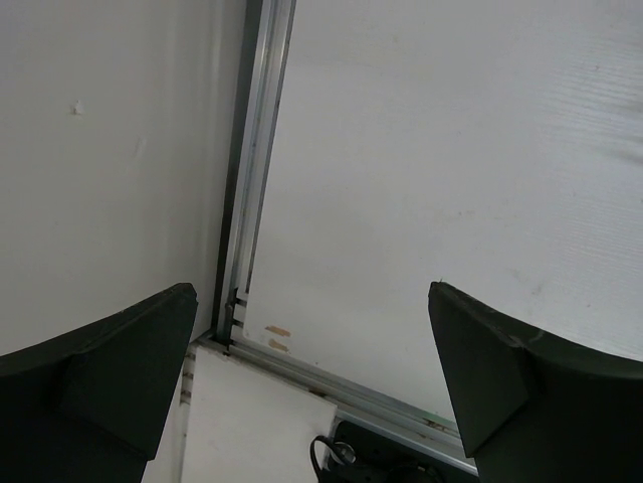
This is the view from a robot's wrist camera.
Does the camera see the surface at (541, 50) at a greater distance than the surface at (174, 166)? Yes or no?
No.
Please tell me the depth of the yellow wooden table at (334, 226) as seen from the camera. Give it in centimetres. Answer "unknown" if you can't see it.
unknown
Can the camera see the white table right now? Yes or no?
Yes.
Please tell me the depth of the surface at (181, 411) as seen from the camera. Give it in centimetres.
The depth of the surface at (181, 411) is 53.6 centimetres.
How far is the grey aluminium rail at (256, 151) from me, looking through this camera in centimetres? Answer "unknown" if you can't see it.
The camera's distance to the grey aluminium rail at (256, 151) comes out to 42.6 centimetres.
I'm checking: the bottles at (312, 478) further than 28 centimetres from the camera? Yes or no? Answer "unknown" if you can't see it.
unknown
